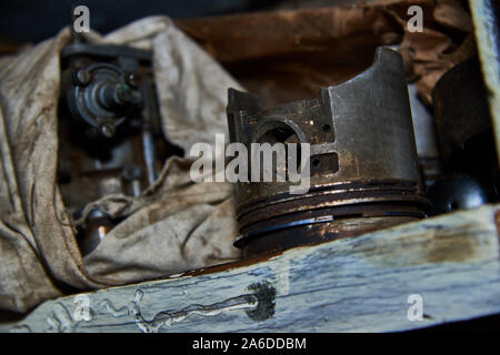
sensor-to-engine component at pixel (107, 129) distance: 20.8 inches
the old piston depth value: 16.2 inches
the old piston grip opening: 3.7 inches
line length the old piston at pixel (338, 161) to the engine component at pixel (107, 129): 6.8 inches
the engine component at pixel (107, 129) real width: 3.0 inches
